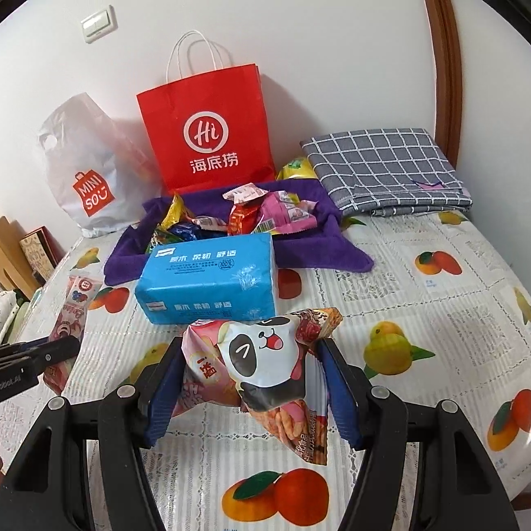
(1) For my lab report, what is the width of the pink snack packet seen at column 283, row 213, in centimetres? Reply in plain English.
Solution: The pink snack packet seen at column 283, row 213 measures 7.4 cm across.
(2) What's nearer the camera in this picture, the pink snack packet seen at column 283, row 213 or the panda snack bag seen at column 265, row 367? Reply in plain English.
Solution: From the camera's viewpoint, the closer of the pink snack packet seen at column 283, row 213 and the panda snack bag seen at column 265, row 367 is the panda snack bag.
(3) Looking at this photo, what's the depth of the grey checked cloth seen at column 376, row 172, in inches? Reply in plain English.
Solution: The grey checked cloth seen at column 376, row 172 has a depth from the camera of 16.7 in.
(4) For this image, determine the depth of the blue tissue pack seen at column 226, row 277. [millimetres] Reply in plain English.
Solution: Seen from the camera, the blue tissue pack seen at column 226, row 277 lies at a depth of 246 mm.
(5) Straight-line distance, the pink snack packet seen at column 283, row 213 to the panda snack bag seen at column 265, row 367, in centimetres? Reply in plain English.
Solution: A straight line from the pink snack packet seen at column 283, row 213 to the panda snack bag seen at column 265, row 367 would be 27.9 cm long.
